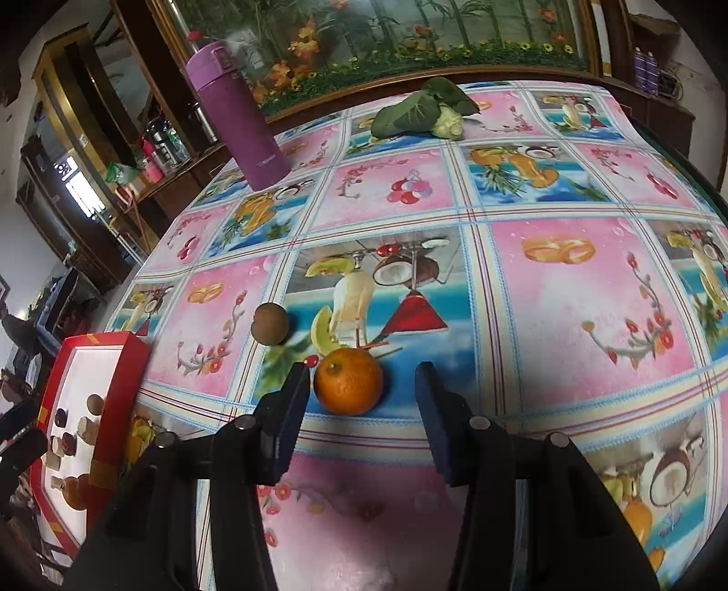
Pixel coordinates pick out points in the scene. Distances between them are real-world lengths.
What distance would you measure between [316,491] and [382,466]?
0.03m

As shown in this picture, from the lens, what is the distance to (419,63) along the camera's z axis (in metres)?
0.82

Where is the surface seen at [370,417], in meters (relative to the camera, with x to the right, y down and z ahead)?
(0.005, 0.055, 0.124)

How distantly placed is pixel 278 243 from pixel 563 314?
0.23 meters

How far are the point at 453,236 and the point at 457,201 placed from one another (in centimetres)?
4.3

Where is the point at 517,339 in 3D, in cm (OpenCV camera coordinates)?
(7.8, 1.9, 12.2)

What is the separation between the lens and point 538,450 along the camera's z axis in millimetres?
61

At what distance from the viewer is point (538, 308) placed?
12.7 cm

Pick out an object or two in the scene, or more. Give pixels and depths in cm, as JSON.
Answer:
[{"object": "worktop", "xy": [569, 296], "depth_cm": 12.4}, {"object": "loose orange", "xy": [348, 381], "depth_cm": 11.3}]

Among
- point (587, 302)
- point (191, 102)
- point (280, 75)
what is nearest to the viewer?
point (587, 302)

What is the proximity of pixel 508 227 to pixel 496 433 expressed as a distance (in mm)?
147

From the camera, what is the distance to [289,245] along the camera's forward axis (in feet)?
0.77

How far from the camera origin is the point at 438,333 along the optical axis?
13.9 cm

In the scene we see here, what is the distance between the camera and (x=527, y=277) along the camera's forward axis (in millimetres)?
141

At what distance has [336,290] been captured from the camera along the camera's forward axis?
0.18 meters

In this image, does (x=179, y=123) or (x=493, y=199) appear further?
(x=179, y=123)

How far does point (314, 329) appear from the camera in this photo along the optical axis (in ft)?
0.55

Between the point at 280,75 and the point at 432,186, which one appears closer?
the point at 432,186
